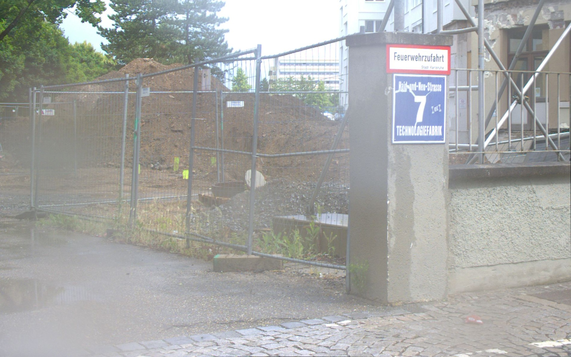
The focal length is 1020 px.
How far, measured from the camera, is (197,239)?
34.6 feet

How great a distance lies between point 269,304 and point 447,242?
138 centimetres

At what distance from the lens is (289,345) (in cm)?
632

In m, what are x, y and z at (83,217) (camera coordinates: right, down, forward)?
(-2.66, 0.57, 13.52)

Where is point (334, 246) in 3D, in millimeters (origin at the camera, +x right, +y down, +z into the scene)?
(499, 699, 9976)

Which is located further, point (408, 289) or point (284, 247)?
point (284, 247)

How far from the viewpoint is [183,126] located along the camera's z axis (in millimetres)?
30741

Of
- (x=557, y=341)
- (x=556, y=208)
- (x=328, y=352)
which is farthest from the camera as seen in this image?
(x=556, y=208)

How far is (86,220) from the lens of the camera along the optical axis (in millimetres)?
13471

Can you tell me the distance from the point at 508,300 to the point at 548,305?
32 centimetres

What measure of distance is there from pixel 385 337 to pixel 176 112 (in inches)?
997

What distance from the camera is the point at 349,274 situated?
8746 millimetres

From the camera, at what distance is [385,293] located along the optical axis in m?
7.37

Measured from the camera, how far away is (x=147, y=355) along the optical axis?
6.06 metres

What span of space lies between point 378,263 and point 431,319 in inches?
23.1

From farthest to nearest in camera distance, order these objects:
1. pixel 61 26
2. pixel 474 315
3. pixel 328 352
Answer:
pixel 61 26 > pixel 474 315 > pixel 328 352

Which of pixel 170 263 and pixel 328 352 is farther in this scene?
pixel 170 263

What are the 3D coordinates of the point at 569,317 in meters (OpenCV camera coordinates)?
(2.01, 1.00, 7.17)

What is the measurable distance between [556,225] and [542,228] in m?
0.15

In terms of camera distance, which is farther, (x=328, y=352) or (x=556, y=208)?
(x=556, y=208)

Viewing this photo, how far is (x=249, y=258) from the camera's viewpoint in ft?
29.9

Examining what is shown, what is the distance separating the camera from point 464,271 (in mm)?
7763

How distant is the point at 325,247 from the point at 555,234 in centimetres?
255
